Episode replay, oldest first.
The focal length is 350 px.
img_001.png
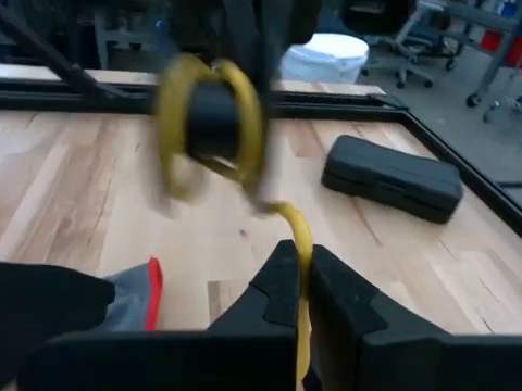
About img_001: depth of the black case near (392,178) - 15.5in
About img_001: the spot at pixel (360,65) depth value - 65.3in
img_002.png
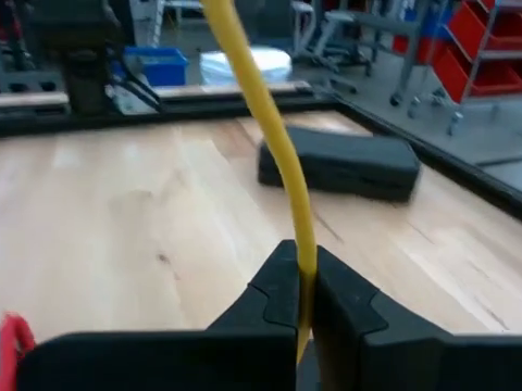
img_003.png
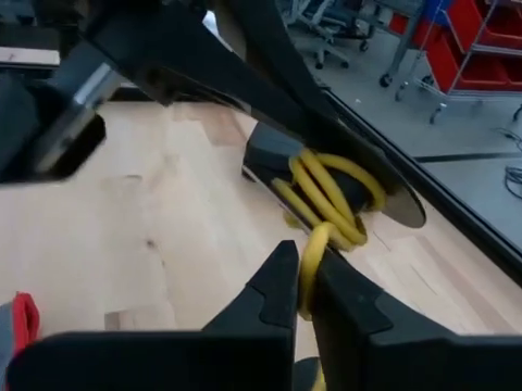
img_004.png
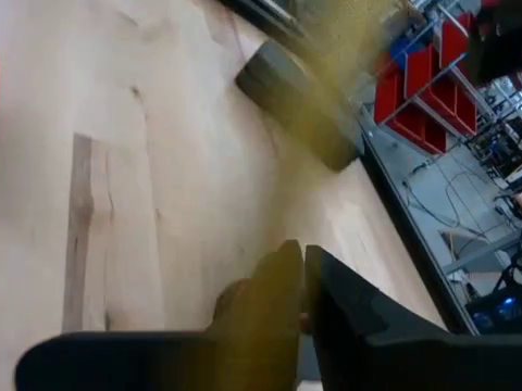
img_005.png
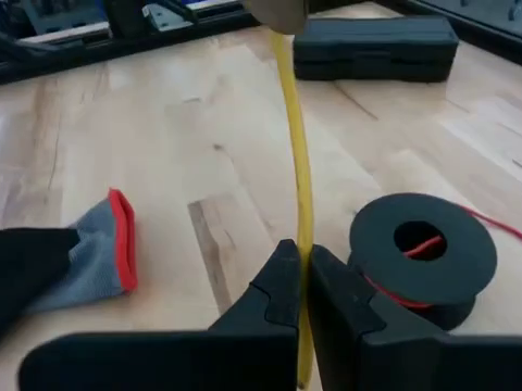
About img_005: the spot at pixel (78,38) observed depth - 19.2in
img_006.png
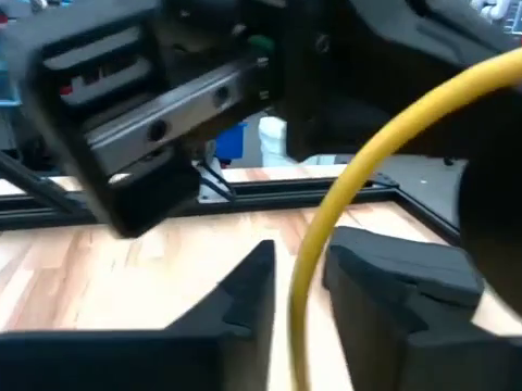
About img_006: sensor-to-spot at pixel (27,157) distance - 83.7in
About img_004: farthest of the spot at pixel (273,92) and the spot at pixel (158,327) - the spot at pixel (273,92)
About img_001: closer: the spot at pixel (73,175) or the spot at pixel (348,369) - the spot at pixel (348,369)
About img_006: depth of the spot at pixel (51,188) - 18.0in
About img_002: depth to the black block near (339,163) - 13.0in
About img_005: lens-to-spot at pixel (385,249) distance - 6.6in
